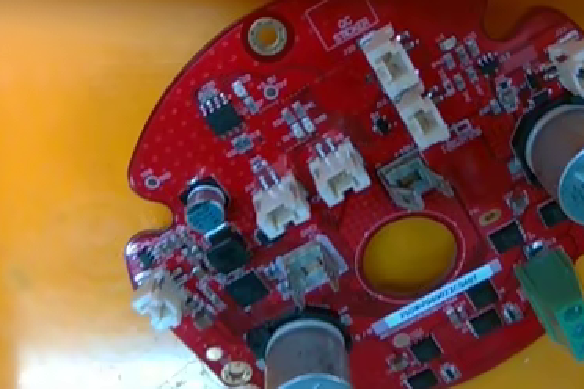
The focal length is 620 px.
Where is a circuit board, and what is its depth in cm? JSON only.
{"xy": [294, 137], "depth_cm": 10.4}
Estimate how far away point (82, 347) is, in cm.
12.4
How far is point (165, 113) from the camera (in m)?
0.101
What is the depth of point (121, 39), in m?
0.105
